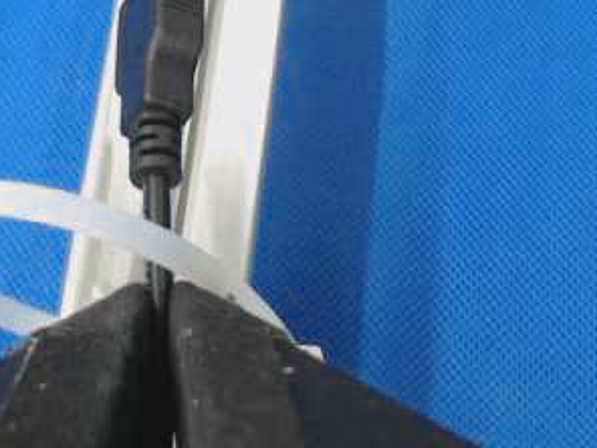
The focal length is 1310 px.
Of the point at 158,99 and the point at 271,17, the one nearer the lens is the point at 158,99.
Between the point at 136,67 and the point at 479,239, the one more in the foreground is the point at 136,67.
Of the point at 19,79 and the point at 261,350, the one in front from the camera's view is the point at 261,350.
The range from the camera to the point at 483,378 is 0.242 meters.
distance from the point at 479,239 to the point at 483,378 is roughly 0.028 meters
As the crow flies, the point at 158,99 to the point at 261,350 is 0.057 meters.
